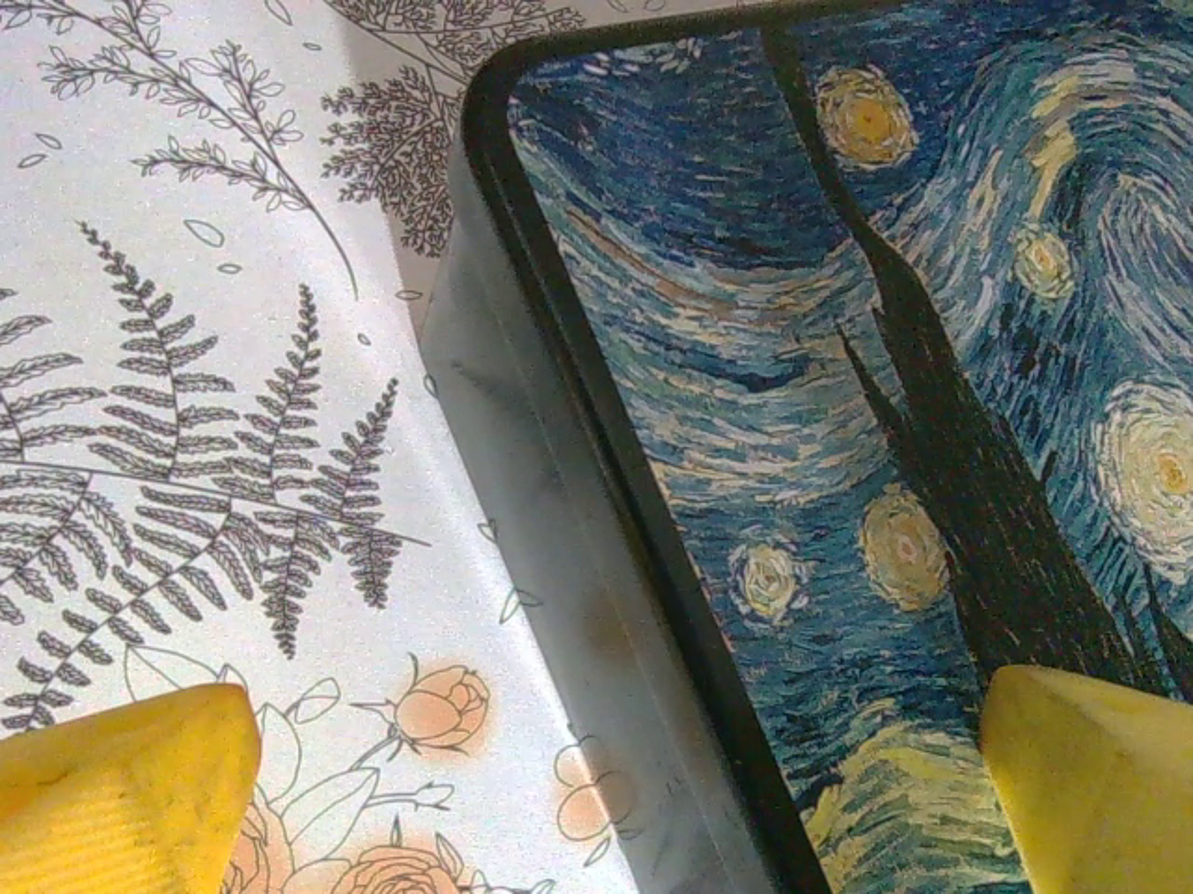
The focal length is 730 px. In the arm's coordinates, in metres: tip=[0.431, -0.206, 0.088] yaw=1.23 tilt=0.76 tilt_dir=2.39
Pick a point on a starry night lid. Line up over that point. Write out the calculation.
Starry night lid: pixel (871, 246)
Spot straight below the gripper: (502, 678)
Offset right in the picture: about 0.032 m
Offset up in the picture: about 0.062 m
Picture right, in the arm's axes = (cos(yaw), sin(yaw)) = (cos(1.23), sin(1.23)) = (0.334, 0.942)
Picture up, in the arm's axes = (-sin(yaw), cos(yaw)) = (-0.942, 0.334)
Move = offset right * picture right + offset up * picture up = 0.032 * (0.334, 0.942) + 0.062 * (-0.942, 0.334) = (-0.048, 0.051) m
New position = tip + move = (0.431, -0.206) + (-0.048, 0.051) = (0.383, -0.155) m
Length of the move = sqrt((-0.048)^2 + 0.051^2) = 0.070 m
Already lined up (within 0.02 m)? 0.070 >= 0.02, so no
